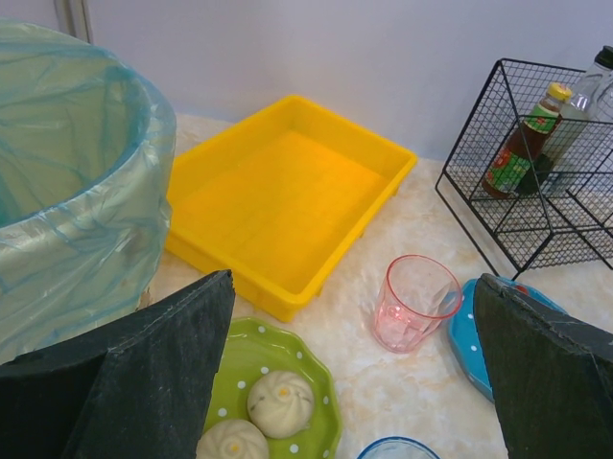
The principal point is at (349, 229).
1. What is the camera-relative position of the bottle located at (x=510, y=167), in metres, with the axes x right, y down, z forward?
(0.255, -0.100, 0.652)
